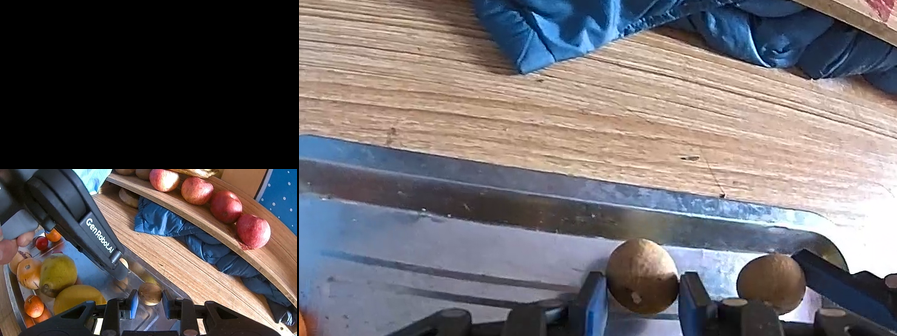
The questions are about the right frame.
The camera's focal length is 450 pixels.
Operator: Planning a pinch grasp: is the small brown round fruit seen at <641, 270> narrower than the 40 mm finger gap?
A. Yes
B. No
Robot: A.
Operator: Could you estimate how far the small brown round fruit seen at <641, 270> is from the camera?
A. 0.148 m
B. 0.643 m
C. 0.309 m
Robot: A.
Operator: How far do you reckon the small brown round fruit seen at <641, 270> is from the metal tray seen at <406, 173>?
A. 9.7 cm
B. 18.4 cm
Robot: A.
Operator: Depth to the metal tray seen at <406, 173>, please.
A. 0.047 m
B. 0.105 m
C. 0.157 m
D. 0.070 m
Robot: C.
